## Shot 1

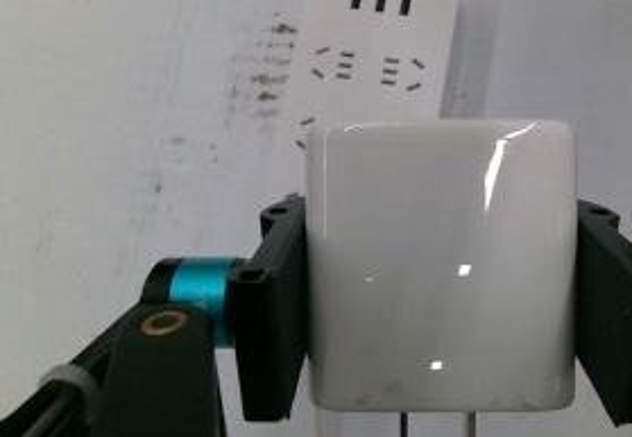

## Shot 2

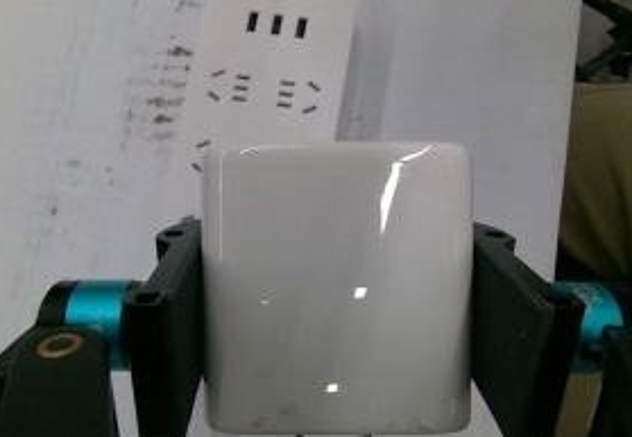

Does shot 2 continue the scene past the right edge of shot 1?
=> yes
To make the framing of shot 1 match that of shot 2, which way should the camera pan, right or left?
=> right
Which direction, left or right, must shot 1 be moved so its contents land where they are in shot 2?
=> left
